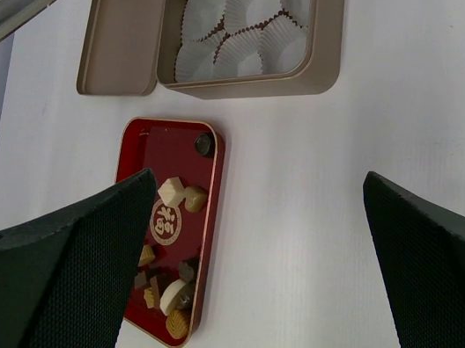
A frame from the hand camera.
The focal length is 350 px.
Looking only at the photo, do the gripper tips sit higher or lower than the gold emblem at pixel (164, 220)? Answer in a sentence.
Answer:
The gripper tips are higher in the photo.
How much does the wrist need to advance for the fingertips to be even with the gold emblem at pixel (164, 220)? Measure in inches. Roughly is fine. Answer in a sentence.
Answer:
Along the tool axis, the gold emblem at pixel (164, 220) sits beyond the tool tip by 4 in.
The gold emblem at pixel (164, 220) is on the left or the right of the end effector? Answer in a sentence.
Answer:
To grasp the gold emblem at pixel (164, 220), the jaws have to slide left.
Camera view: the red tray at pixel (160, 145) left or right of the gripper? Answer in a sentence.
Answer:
The side of the gripper that the red tray at pixel (160, 145) is on is the left.
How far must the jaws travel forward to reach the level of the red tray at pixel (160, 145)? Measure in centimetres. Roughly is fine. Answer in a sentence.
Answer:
Along the gripper's pointing direction, the red tray at pixel (160, 145) lies ahead of the fingertips by 19 cm.
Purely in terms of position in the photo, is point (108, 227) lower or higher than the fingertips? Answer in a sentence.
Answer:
In the photo, point (108, 227) appears lower than the fingertips.
